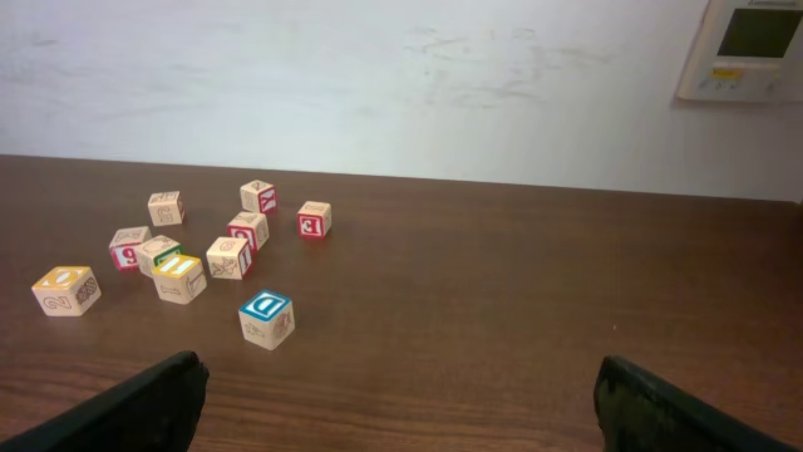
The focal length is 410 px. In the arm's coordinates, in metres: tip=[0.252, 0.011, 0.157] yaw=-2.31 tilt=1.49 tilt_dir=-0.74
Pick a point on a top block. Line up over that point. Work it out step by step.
Top block: at (257, 192)
Going straight down, the gripper lands: below the picture
Error right in the picture ≈ -0.171 m
Error up in the picture ≈ 0.383 m
Picture right, in the arm's axes = (cos(yaw), sin(yaw)) = (cos(-2.31), sin(-2.31)) = (-0.674, -0.739)
Picture up, in the arm's axes = (-sin(yaw), cos(yaw)) = (0.739, -0.674)
Move = error right · picture right + error up · picture up = -0.171 · (-0.674, -0.739) + 0.383 · (0.739, -0.674) = (0.398, -0.132) m
Goal = tip + move = (0.252, 0.011) + (0.398, -0.132) = (0.650, -0.121) m
Length of the move = √(0.398² + (-0.132)²) = 0.419 m
Lined up already (within 0.02 m)? 0.419 ≥ 0.02, so no
